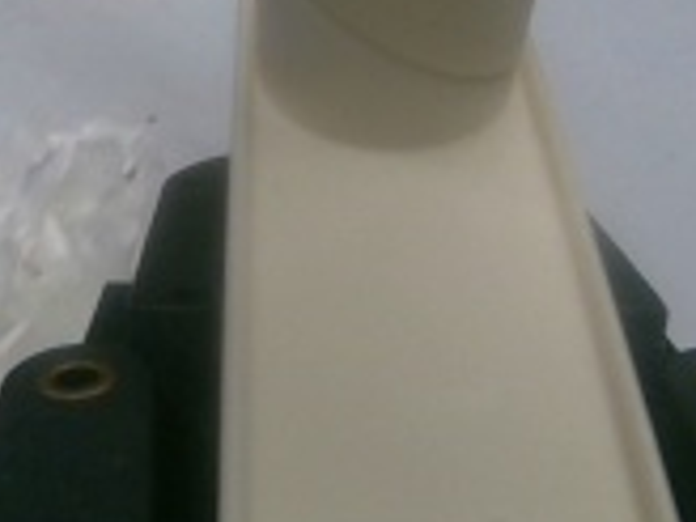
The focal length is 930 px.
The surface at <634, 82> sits 0.32 m from the camera.
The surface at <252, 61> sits 0.10 m from the camera.
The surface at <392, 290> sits 0.08 m from the camera.
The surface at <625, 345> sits 0.08 m from the camera.
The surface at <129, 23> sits 0.30 m from the camera.
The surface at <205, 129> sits 0.27 m from the camera.
